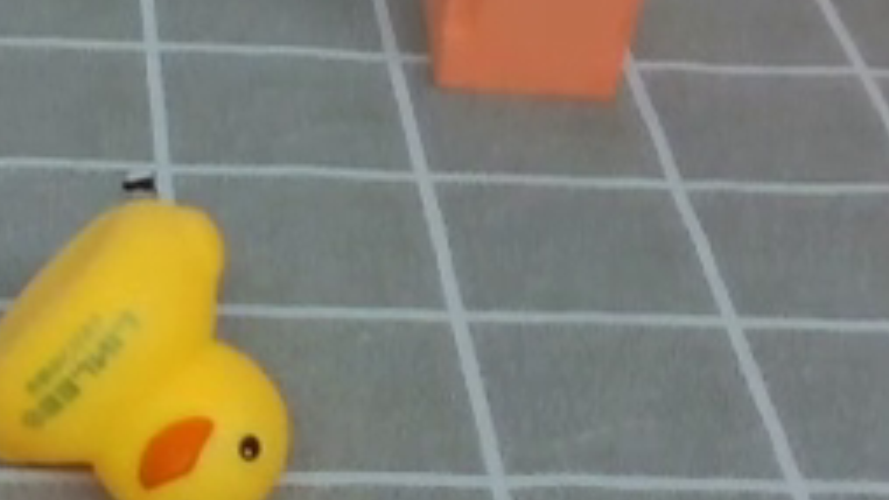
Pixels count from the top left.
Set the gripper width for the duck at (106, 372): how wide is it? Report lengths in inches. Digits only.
1.8
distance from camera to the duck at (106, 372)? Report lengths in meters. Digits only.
0.303
